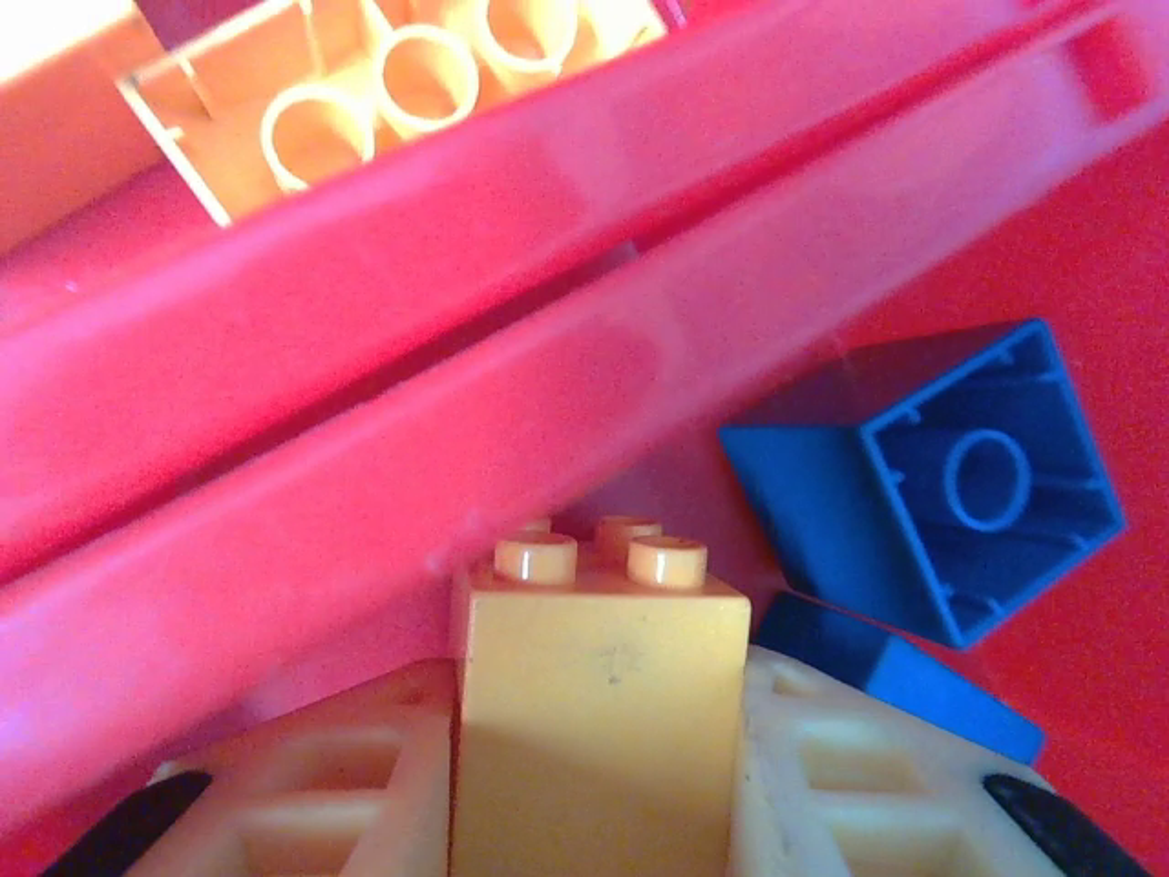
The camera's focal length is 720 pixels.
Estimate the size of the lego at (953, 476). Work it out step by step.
Real span ≈ 4.9 cm
Edges: (783, 562), (1082, 412)
Span in pixels = √((1082 - 783)² + (562 - 412)²) = 335 px
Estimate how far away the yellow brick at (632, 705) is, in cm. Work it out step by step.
Real span ≈ 2.9 cm
Edges: (463, 703), (739, 707)
Span in pixels = √((739 - 463)² + (707 - 703)²) = 276 px
Depth = focal length × real span / span in pixels = 720 × 2.9 / 276 = 7.6 cm
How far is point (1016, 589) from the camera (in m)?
0.095
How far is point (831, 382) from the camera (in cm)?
11.3
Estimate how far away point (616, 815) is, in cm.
7.3
